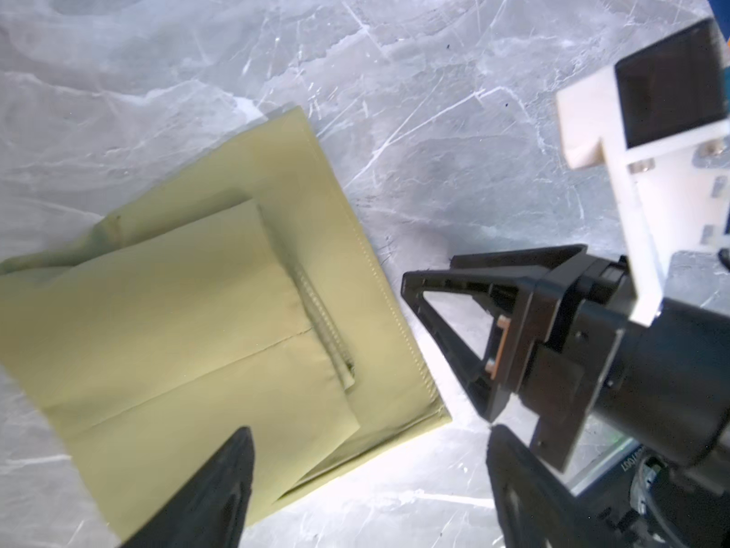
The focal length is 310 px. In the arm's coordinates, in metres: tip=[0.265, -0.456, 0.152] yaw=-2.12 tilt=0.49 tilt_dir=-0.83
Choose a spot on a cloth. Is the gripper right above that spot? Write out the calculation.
Cloth: pixel (270, 166)
Going straight down, the gripper lands at: (343, 342)
Gap right in the picture ≈ -0.051 m
Gap up in the picture ≈ 0.118 m
Picture right, in the arm's axes = (cos(yaw), sin(yaw)) = (cos(-2.12), sin(-2.12)) = (-0.522, -0.853)
Picture up, in the arm's axes = (-sin(yaw), cos(yaw)) = (0.853, -0.522)
Move = gap right * picture right + gap up * picture up = -0.051 * (-0.522, -0.853) + 0.118 * (0.853, -0.522) = (0.127, -0.018) m
New position = tip + move = (0.265, -0.456) + (0.127, -0.018) = (0.392, -0.474) m
Distance to move = sqrt(0.127^2 + (-0.018)^2) = 0.128 m
Lined up (within 0.02 m)? 0.128 >= 0.02, so no
